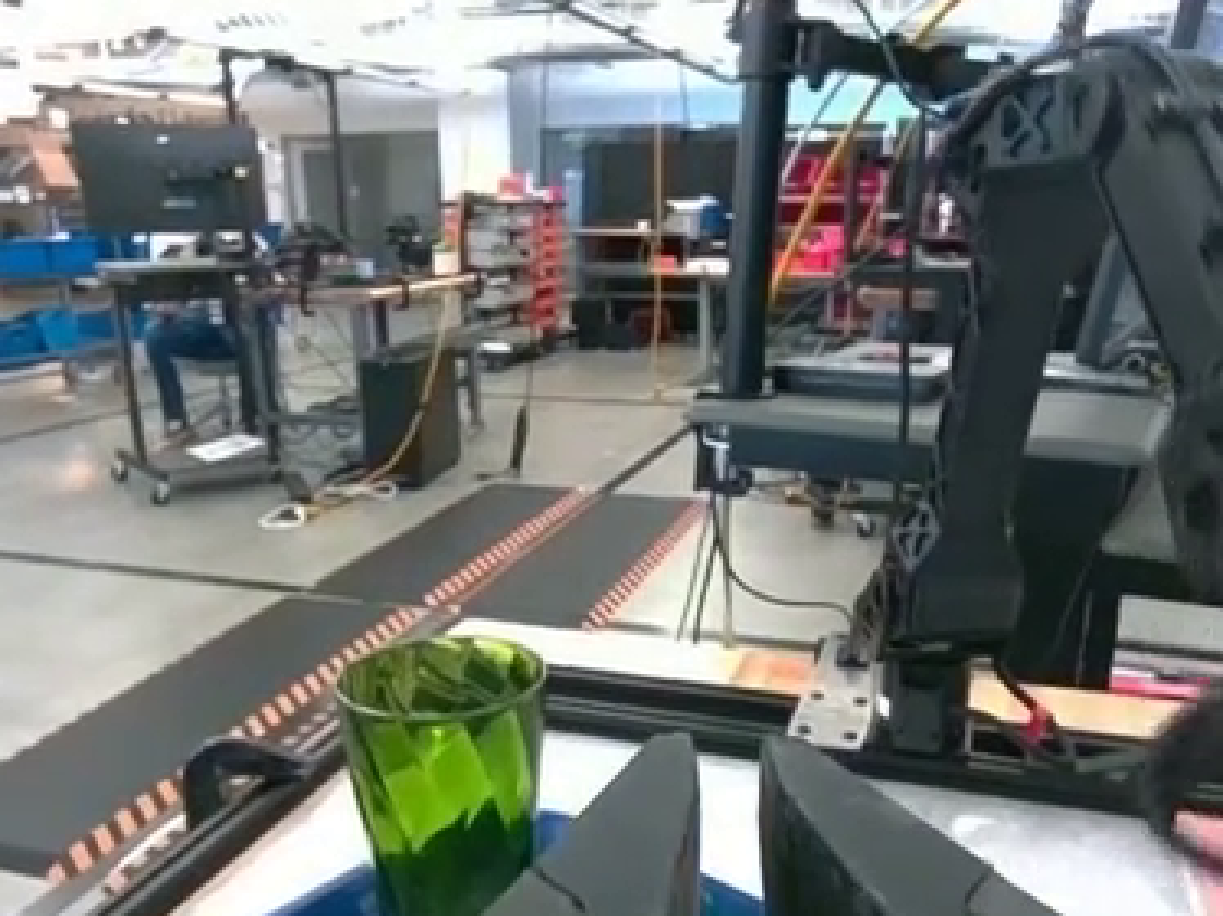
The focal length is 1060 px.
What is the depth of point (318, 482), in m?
4.666
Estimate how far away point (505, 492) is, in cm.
459.4
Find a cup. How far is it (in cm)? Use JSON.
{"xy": [465, 835], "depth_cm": 46.9}
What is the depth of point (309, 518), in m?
4.264
